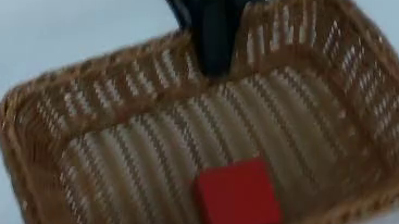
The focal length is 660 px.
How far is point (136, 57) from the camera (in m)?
0.56
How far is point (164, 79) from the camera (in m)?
0.59
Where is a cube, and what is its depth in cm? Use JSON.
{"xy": [237, 200], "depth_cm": 52.8}
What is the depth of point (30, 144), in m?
0.54
